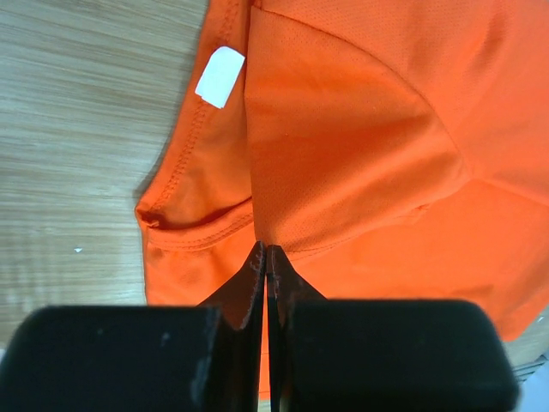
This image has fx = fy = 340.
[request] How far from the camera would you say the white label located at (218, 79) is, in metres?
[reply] About 0.163 m
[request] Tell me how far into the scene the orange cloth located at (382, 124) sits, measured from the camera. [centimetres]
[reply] About 20.5 cm
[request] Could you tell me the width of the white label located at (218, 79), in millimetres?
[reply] About 16 mm
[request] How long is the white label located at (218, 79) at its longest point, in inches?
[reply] About 1.1 in
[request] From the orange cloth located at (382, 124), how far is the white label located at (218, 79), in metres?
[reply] About 0.102 m
